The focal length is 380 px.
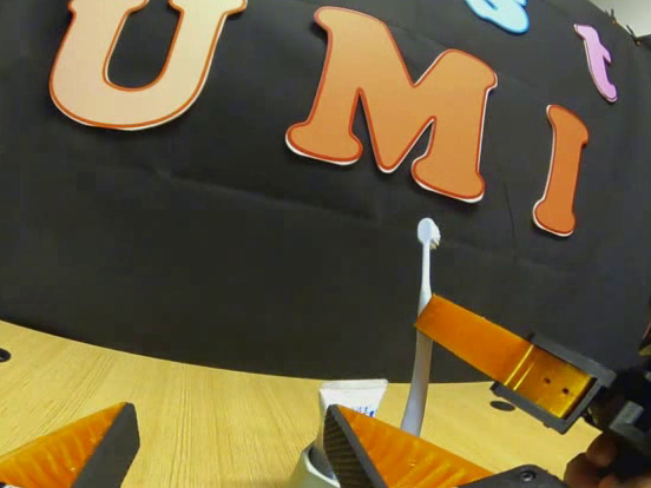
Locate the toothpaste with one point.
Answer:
(350,393)

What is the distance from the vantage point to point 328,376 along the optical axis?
655mm

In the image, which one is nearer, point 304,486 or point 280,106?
point 304,486

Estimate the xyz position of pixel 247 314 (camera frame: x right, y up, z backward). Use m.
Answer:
(-0.124, -0.130, -0.592)

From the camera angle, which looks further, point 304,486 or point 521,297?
point 521,297

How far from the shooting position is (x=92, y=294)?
516mm

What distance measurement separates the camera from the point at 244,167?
55.7 centimetres

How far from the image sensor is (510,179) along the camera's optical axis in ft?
2.343

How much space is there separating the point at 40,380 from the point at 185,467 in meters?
0.240

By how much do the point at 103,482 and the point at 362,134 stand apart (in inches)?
23.82

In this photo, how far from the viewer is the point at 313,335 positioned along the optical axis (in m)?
0.630

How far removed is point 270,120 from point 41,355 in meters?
0.545

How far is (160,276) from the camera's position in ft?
1.789

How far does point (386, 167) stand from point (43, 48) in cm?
64.7

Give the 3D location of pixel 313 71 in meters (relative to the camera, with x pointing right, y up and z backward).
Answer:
(-0.005, 0.319, -0.563)

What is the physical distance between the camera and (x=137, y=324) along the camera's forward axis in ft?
1.786

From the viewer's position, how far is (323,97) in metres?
0.569

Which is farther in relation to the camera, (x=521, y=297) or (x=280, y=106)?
(x=521, y=297)
